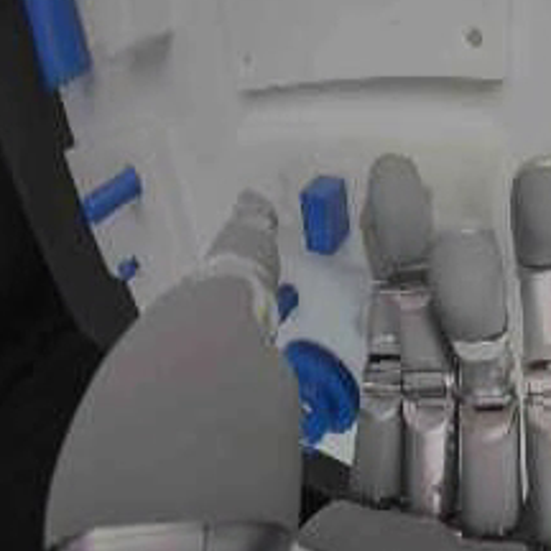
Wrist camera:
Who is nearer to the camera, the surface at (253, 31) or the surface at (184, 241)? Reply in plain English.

Depth-wise, of the surface at (253, 31) and the surface at (184, 241), the nearer is the surface at (253, 31).

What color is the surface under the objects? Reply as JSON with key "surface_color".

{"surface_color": "white"}

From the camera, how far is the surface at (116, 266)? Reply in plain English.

The surface at (116, 266) is at a depth of 31.1 centimeters.

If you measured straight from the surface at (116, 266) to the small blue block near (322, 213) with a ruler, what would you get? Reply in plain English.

In the real scene, the surface at (116, 266) and the small blue block near (322, 213) are separated by 24.7 centimeters, point to point.

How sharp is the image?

The image is rather soft and low in resolution.

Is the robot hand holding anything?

No, the hand doesn't appear to be gripping anything.

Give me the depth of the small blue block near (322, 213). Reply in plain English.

The distance between the lens and the small blue block near (322, 213) is 12.8 centimeters.

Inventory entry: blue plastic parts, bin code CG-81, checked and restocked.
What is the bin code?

CG-81

